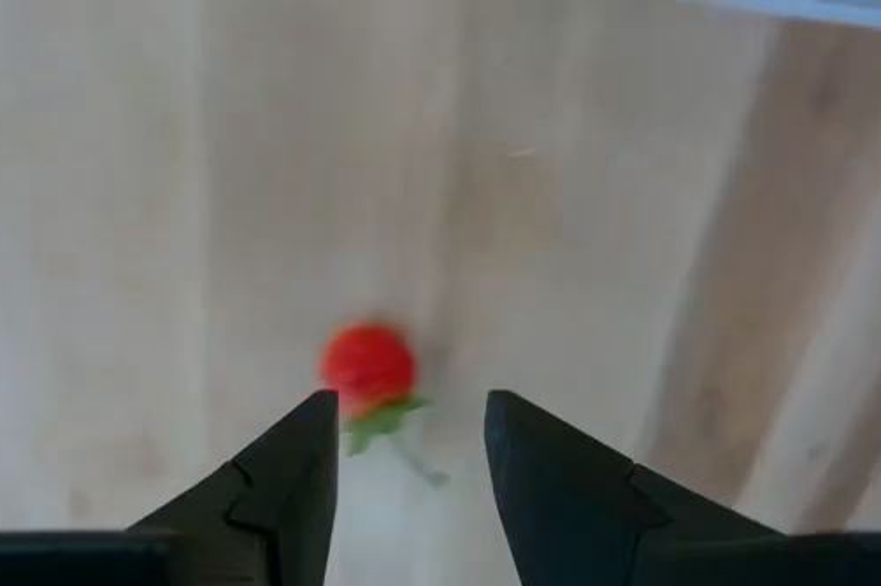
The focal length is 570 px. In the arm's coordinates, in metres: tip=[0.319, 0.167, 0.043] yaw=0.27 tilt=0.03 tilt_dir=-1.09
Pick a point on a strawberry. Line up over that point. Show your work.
Strawberry: at (369, 365)
Spot straight below the gripper: (406, 318)
Gap right in the image ≈ -0.011 m
Gap up in the image ≈ -0.013 m
Image right, in the arm's axes = (cos(yaw), sin(yaw)) = (cos(0.27), sin(0.27)) = (0.964, 0.267)
Image up, in the arm's axes = (-sin(yaw), cos(yaw)) = (-0.267, 0.964)
Move = gap right × image right + gap up × image up = -0.011 × (0.964, 0.267) + (-0.013) × (-0.267, 0.964) = (-0.007, -0.015) m
Goal = tip + move = (0.319, 0.167) + (-0.007, -0.015) = (0.312, 0.152) m
Length of the move = √((-0.007)² + (-0.015)²) = 0.017 m
Lined up before moving (within 0.02 m)? 0.017 < 0.02, so yes
